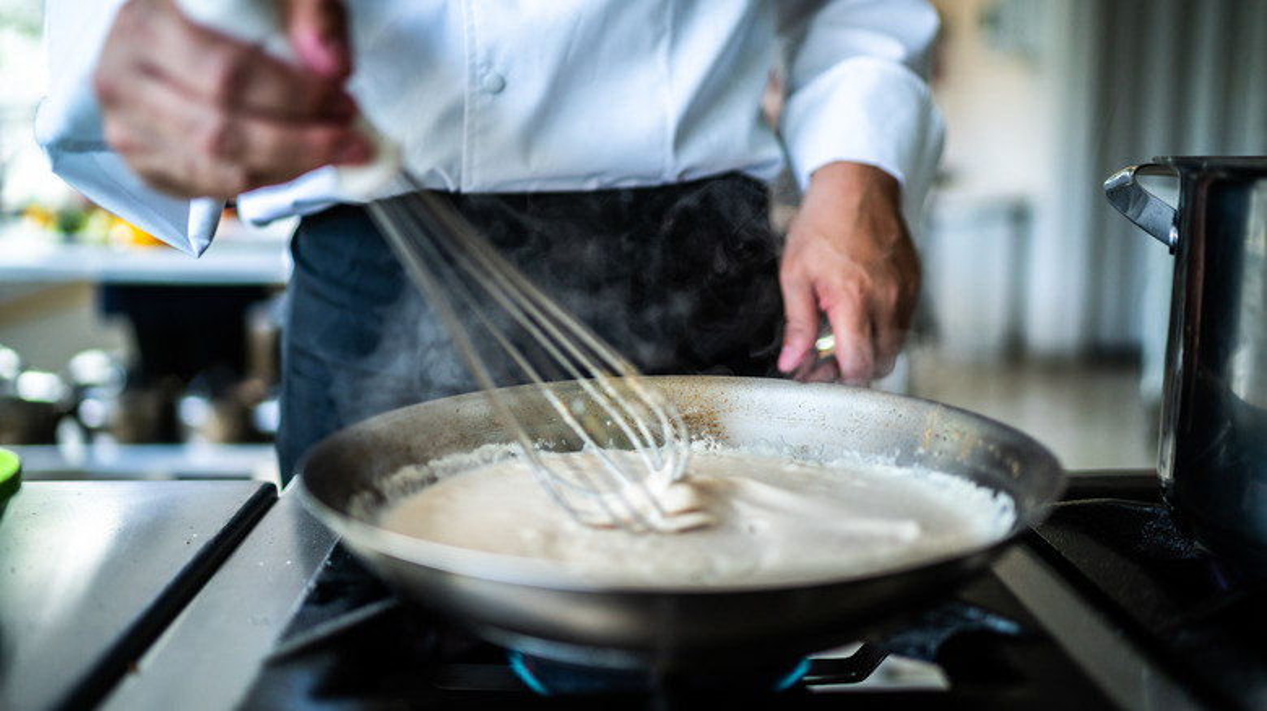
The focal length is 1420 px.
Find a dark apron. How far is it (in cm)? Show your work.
Position in the image: (575, 254)
Edge pixels: (283, 346), (775, 249)
Span in the image = sqrt((775 - 283)^2 + (346 - 249)^2) = 501 px
Physical span: about 27.4 cm
Depth = focal length * physical span / span in the image = 1420 * 27.4 / 501 = 77.7 cm
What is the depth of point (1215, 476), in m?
0.543
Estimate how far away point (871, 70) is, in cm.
80.6
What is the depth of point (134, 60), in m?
0.548
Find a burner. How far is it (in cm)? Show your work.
Position in the image: (650, 677)
Edge pixels: (520, 677), (799, 677)
Span in the image = 799 - 520 = 279 px
Physical span: about 10.1 cm
Depth = focal length * physical span / span in the image = 1420 * 10.1 / 279 = 51.4 cm
